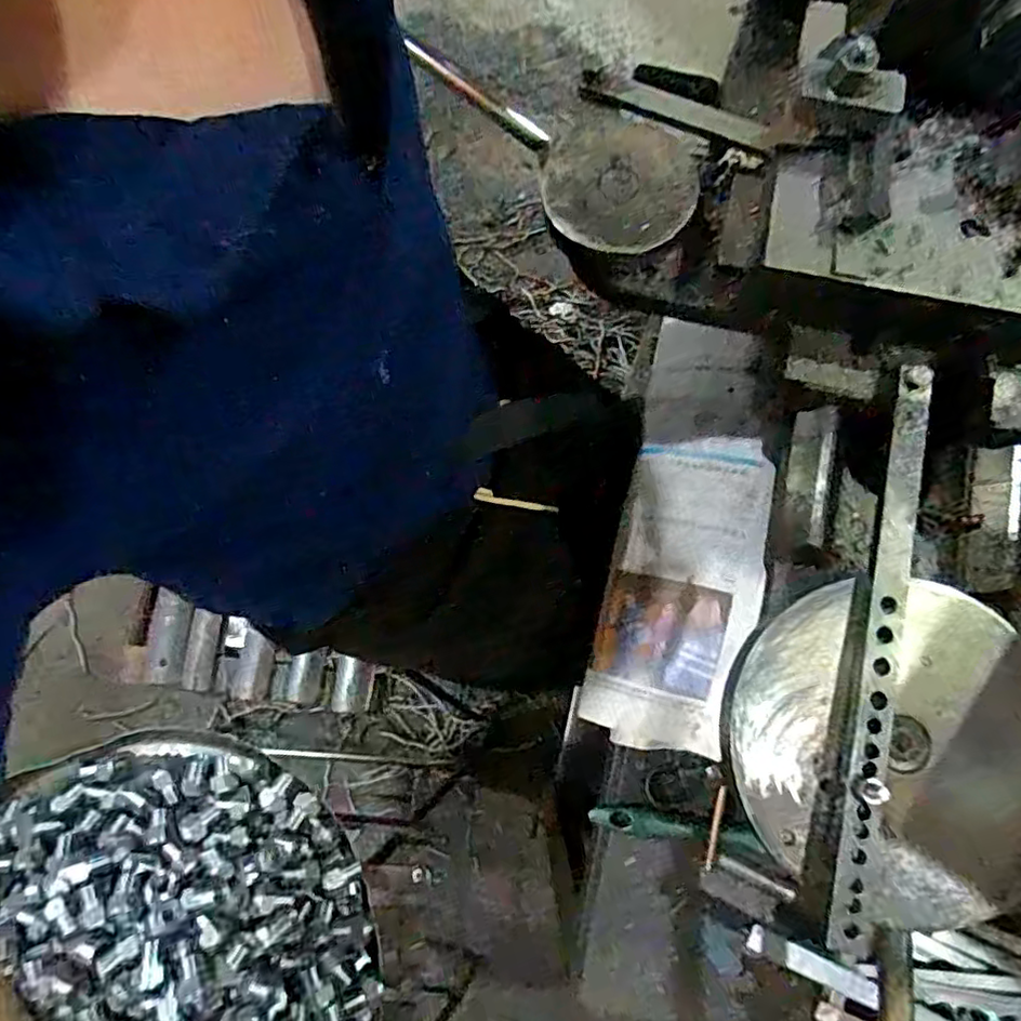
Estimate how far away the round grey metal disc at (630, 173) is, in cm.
43.0
